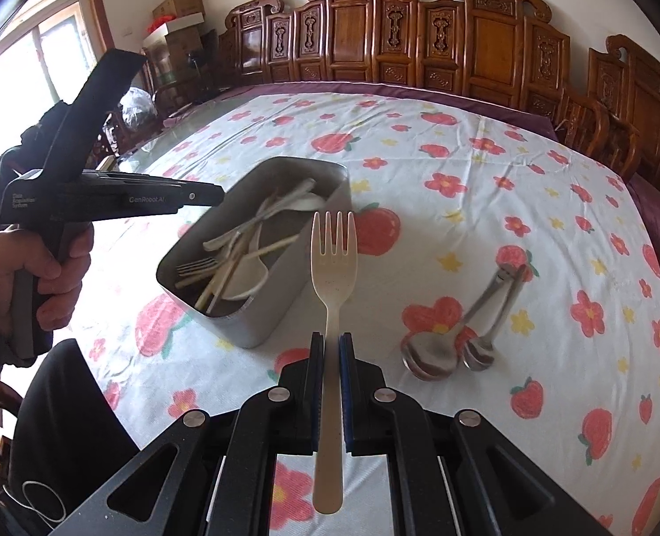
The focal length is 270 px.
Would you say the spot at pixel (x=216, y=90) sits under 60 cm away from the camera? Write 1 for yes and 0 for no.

0

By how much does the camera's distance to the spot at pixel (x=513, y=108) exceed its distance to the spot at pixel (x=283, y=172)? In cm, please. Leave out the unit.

49.4

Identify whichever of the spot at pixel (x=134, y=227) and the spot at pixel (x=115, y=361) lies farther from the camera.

spot at pixel (x=134, y=227)

